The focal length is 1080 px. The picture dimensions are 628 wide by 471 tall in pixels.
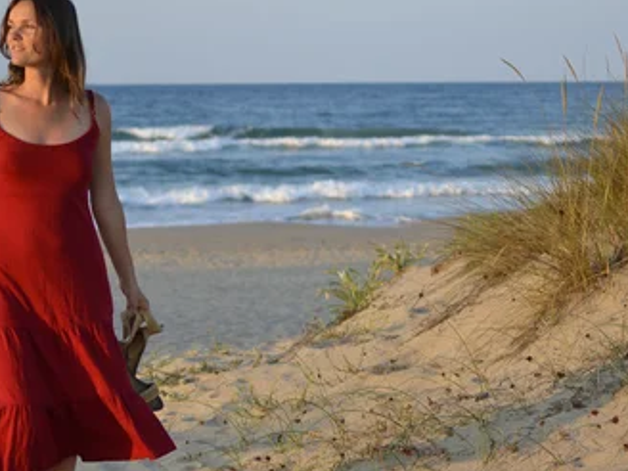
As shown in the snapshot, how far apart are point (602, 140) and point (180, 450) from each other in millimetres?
2708

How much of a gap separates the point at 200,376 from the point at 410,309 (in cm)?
136

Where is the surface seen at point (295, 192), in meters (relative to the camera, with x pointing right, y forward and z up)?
(-0.40, 23.52, 0.93)

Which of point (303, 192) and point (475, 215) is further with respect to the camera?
point (303, 192)

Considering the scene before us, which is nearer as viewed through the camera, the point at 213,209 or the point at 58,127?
the point at 58,127

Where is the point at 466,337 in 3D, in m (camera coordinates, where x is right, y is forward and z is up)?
(0.79, 5.64, -0.53)

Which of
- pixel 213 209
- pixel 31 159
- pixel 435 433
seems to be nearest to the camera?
pixel 31 159

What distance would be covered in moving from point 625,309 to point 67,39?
9.53 ft

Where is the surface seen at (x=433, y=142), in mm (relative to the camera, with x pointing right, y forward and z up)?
(3981, 36229, 3089)

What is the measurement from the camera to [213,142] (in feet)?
118

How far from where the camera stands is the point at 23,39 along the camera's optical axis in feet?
11.4

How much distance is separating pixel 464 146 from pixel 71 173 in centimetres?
3211

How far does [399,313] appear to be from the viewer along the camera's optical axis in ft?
21.5

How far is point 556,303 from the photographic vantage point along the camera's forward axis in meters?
5.36

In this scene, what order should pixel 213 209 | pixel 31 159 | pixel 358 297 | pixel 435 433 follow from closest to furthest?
pixel 31 159 < pixel 435 433 < pixel 358 297 < pixel 213 209

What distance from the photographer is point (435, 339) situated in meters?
5.82

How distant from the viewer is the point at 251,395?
18.7ft

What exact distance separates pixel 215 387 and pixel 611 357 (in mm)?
2406

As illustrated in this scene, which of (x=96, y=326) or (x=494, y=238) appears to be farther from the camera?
(x=494, y=238)

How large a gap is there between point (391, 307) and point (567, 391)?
215cm

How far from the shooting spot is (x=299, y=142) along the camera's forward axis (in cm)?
3535

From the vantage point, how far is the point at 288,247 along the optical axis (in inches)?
592

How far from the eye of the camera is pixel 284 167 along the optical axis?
1123 inches
